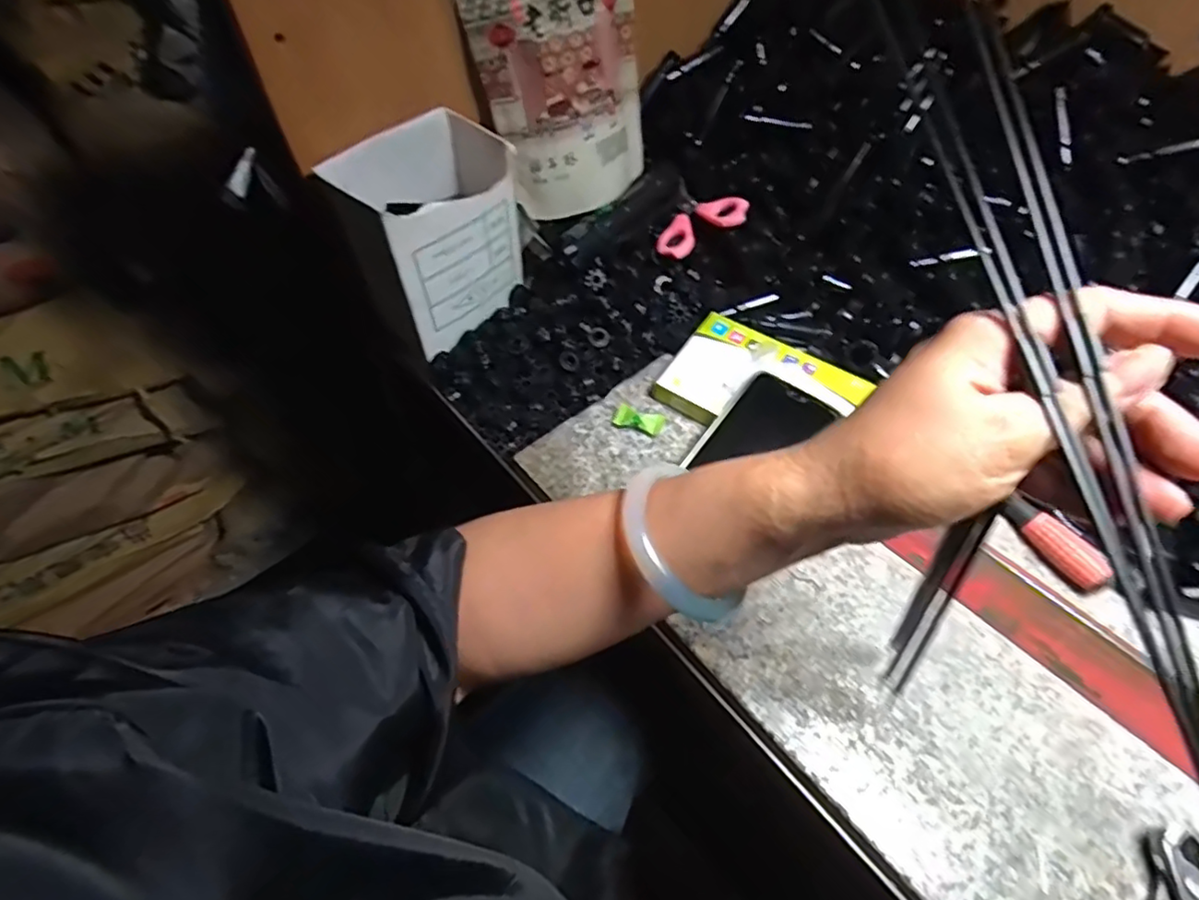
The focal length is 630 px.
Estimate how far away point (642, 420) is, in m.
0.476
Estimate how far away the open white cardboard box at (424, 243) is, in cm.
50.5
